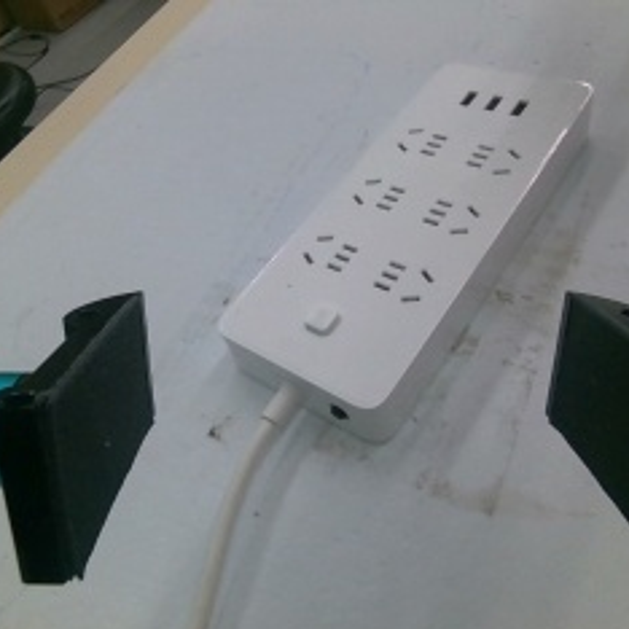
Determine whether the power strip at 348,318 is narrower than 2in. no
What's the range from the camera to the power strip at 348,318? 9.6in
